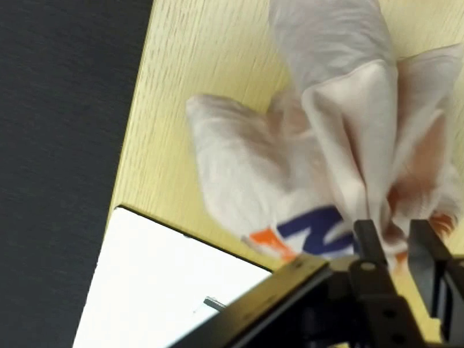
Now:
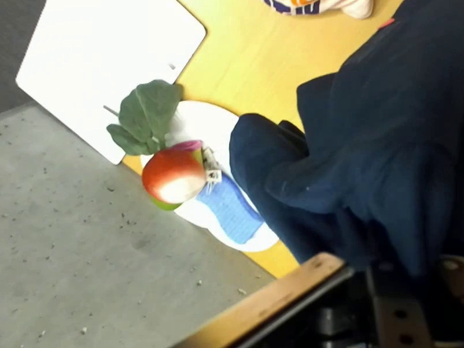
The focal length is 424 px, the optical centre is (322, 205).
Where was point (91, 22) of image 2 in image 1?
[141, 303]
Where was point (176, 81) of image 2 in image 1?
hidden
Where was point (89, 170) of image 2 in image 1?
out of view
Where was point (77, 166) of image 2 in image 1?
out of view
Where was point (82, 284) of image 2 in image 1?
out of view
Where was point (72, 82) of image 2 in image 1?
out of view
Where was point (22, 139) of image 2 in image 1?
out of view
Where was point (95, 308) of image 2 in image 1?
out of view
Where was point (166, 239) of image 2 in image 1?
out of view
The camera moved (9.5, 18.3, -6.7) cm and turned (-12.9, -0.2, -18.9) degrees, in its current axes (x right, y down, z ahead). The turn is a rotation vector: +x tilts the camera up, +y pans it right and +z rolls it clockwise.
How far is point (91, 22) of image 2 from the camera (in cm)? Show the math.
Match in image 1: (141, 303)
Lens distortion: small
Without the rotation = (141, 303) rotated by (12.9, 0.2, 18.9) degrees = (138, 145)
Shift in y = 145 − 22 = 123 px
Pixels from centre = 145 − 205 = -60 px
Depth = (focal length × move down − pixels from centre × move ahead) ÷ shift = (424 × 18.3 − (-60) × (-6.7)) ÷ 123 = (7759.2 − 402) ÷ 123 = 7357.2 ÷ 123 = 59.8 cm
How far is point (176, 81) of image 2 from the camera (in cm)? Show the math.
Match in image 1: hidden, so can't triangulate
Depth ≈ 61.9 cm
